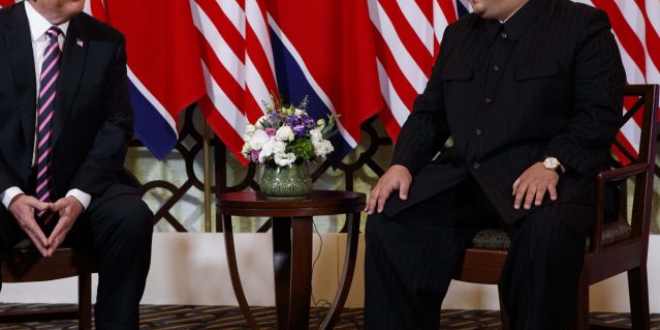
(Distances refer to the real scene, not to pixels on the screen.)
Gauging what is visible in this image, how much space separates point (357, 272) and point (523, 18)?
1678 mm

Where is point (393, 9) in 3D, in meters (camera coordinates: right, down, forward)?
(0.25, -0.62, 4.04)

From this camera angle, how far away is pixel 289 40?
4087 millimetres

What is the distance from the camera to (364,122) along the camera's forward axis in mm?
4340

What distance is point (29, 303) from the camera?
439 cm

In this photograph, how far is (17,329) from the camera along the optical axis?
150 inches

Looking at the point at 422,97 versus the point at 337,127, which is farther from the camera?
the point at 337,127

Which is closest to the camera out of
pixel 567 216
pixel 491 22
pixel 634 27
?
pixel 567 216

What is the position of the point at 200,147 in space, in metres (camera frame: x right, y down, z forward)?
(-0.58, -0.08, 4.52)

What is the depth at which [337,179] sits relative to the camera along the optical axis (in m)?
4.50

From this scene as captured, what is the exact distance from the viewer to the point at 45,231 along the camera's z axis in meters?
2.81

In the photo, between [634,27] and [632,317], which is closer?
[632,317]

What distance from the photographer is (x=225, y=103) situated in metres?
4.08

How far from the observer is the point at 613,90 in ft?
8.88

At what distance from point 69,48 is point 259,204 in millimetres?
767

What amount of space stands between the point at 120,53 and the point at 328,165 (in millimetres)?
1515

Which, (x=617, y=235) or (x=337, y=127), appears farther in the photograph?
(x=337, y=127)

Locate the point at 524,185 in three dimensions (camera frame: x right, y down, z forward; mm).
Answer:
(500, 53, 2593)

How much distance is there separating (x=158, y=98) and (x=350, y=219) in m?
1.08

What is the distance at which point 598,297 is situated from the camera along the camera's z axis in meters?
4.11

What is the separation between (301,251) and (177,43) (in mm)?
1221

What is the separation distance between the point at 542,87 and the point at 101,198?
1284 millimetres

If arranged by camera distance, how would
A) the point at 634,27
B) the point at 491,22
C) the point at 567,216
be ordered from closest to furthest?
the point at 567,216 → the point at 491,22 → the point at 634,27
